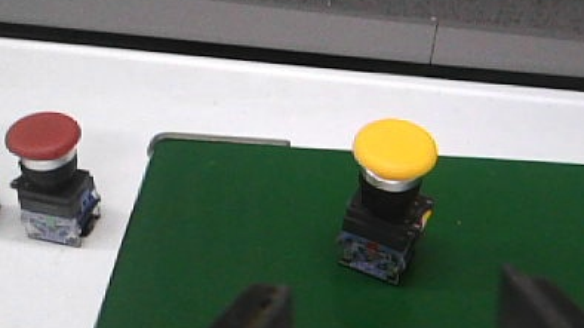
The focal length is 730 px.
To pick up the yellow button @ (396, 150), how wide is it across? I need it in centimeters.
It's about 3.8cm across.
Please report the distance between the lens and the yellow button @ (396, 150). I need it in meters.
0.324m.
